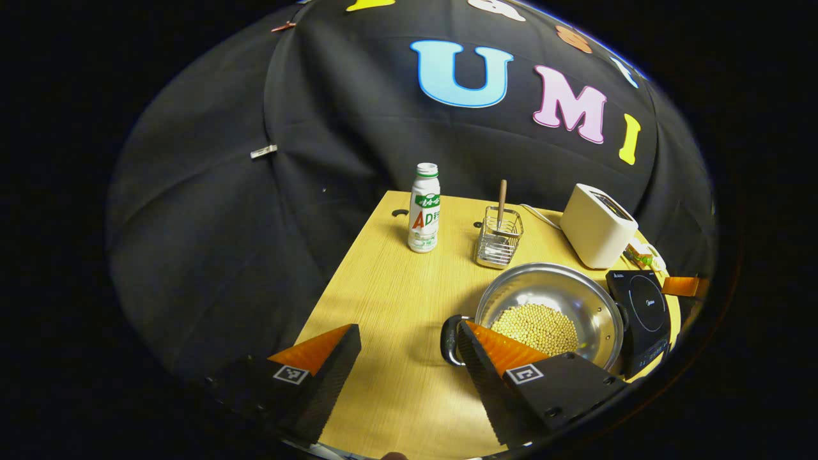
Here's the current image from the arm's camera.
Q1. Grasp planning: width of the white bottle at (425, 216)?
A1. 5.5 cm

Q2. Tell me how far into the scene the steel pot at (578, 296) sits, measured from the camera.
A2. 27.8 cm

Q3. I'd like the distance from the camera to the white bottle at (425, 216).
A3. 37.2 cm

